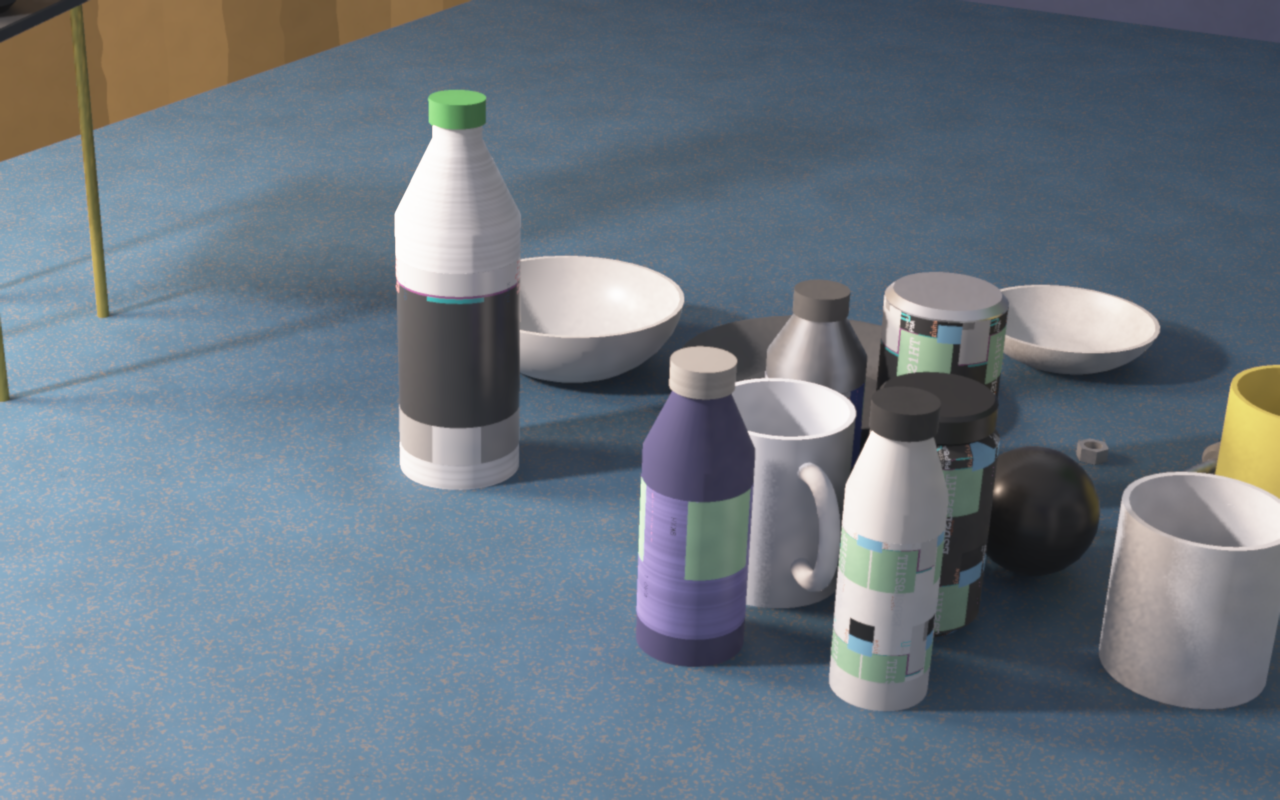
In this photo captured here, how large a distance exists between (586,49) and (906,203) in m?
0.55

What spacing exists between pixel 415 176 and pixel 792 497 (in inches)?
10.59

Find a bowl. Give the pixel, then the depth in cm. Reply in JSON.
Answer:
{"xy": [1075, 329], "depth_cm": 128.1}

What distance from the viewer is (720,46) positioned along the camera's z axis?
2.01 meters

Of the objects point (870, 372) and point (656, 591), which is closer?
point (656, 591)

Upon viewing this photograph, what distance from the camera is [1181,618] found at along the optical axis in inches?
33.73

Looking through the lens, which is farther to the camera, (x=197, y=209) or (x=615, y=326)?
(x=197, y=209)

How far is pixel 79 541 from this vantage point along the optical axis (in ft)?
3.22

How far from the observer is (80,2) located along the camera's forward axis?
1.16m

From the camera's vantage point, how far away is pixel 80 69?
1.19 metres

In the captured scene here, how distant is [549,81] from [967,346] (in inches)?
37.20

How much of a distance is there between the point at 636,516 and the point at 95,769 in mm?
334

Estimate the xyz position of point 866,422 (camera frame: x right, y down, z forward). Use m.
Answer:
(0.136, 0.014, 1.139)

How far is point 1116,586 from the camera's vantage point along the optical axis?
0.89 m

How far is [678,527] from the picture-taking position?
2.828ft

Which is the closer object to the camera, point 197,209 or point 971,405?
point 971,405

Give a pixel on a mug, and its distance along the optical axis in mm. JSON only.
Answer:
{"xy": [796, 488], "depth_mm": 916}

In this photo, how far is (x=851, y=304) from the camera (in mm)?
1329

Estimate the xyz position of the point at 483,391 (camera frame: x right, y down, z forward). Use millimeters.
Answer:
(-85, -5, 1029)
